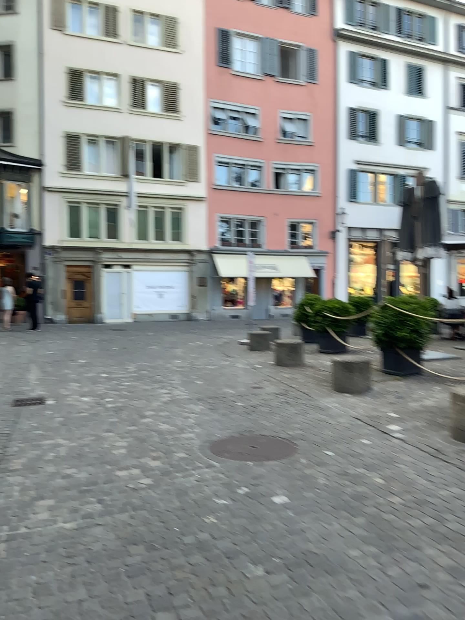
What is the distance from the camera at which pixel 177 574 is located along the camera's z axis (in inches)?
95.6

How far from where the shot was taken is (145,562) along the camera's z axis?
100 inches

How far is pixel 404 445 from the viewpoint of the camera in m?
4.47

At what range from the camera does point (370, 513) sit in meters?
3.05

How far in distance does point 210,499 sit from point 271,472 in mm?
668

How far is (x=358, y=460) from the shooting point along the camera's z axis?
4.07 metres

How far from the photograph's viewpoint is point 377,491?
11.2ft

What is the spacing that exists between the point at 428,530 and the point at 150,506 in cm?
162

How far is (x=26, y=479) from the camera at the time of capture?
3.80m

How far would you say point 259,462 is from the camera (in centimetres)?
391

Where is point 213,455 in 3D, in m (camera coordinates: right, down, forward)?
(-0.15, 1.20, 4.09)

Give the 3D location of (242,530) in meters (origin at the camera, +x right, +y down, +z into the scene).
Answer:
(0.06, 1.24, 2.82)

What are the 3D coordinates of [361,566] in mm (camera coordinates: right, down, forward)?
(610, 1243, 2443)

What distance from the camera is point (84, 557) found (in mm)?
2605
